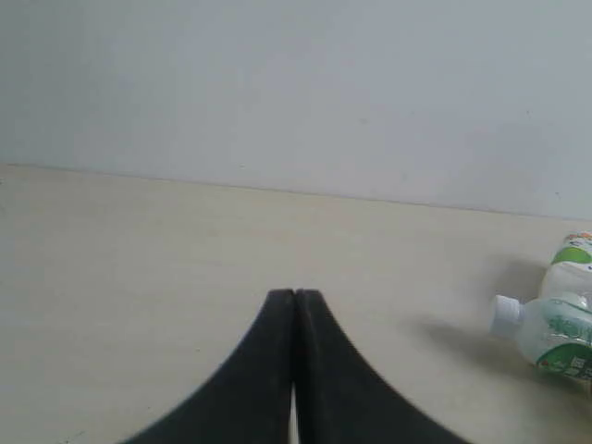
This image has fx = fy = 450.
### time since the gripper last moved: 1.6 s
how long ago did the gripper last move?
1.6 s

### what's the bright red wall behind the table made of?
the wall isn't bright red, it's a pale grey, and i can't tell what it's made of.

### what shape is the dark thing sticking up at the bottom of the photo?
a pointed triangle

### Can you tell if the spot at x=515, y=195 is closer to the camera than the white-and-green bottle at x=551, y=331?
no

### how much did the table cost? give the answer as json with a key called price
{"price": "can't tell from the photo"}

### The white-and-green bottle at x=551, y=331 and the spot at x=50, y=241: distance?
approx. 51.1 cm

